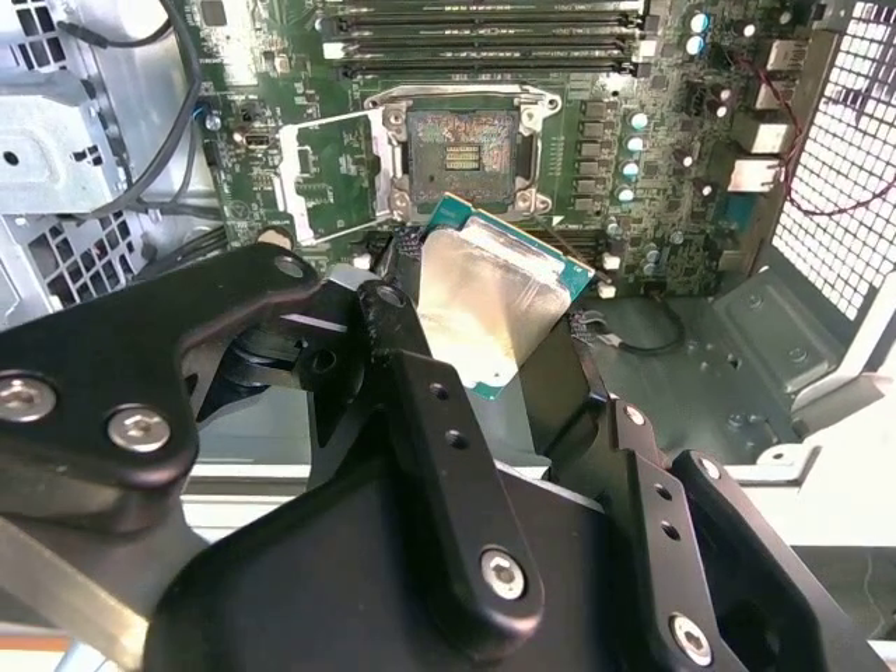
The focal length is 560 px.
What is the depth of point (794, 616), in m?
0.083
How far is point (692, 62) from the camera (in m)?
0.274
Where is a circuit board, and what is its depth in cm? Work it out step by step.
Position in the image: (570, 118)
Endpoints: (205, 147), (731, 147)
Size in the image = 731 - 205 = 526 px
Actual size ≈ 28.3 cm
Distance from the camera = focal length * actual size / size in the image = 560 * 28.3 / 526 = 30.1 cm
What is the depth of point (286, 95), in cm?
28.9
